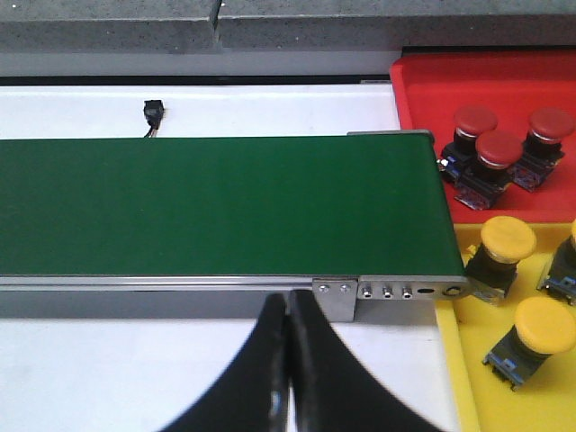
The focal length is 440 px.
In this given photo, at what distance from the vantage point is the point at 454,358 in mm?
321

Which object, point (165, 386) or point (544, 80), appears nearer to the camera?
point (165, 386)

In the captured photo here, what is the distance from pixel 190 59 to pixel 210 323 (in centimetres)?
34.3

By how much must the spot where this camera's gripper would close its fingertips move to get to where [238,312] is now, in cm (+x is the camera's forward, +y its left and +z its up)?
(25.6, 4.2, -5.8)

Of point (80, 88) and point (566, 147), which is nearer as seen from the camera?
point (566, 147)

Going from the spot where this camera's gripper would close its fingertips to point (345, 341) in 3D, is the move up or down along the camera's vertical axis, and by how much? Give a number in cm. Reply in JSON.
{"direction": "down", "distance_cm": 7.9}

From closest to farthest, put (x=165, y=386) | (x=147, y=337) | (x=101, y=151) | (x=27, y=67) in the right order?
(x=165, y=386)
(x=147, y=337)
(x=101, y=151)
(x=27, y=67)

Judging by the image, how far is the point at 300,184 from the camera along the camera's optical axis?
0.38 meters

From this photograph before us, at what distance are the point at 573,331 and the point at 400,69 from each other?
356 millimetres

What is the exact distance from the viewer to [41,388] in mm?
352

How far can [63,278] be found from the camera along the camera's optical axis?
33.3 cm

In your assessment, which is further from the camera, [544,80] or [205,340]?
[544,80]

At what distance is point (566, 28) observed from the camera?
0.49 meters

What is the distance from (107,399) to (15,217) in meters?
0.17

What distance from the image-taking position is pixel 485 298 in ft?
1.22

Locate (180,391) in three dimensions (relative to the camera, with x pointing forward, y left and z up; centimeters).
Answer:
(34.6, 8.1, -14.4)

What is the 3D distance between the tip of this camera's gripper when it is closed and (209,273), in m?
0.22

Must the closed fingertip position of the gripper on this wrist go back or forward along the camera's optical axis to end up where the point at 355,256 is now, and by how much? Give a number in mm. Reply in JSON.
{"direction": "forward", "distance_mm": 215}

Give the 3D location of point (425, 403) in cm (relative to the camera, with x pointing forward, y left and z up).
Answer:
(33.0, -10.3, -14.6)

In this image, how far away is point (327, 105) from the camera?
0.55 m

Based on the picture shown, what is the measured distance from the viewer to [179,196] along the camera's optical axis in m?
0.38

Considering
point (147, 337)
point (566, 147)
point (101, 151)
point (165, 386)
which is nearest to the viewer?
point (165, 386)

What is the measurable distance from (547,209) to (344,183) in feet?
0.68

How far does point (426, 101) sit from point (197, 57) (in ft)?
0.94

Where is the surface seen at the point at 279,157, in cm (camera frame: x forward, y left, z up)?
(39.9, 0.5, 4.3)

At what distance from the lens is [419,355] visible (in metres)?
0.35

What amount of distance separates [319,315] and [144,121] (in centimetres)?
49.8
